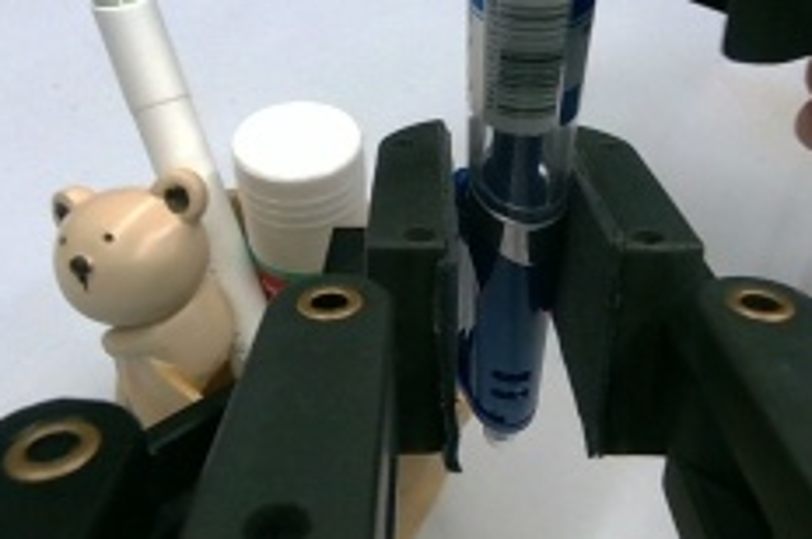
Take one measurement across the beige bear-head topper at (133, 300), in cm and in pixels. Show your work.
Physical size ≈ 2.4 cm
Endpoints: (81, 312), (218, 283)
Apparent size = √((218 − 81)² + (312 − 283)²) = 140 px
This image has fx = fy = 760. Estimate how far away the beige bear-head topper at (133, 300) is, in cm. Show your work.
Distance = focal length × physical size / apparent size = 760 × 2.4 / 140 = 13.0 cm
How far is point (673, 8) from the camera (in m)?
0.462
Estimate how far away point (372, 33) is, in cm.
39.3
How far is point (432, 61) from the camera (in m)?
0.382
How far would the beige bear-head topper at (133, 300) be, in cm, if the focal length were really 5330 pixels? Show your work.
Distance = focal length × physical size / apparent size = 5330 × 2.4 / 140 = 91.4 cm
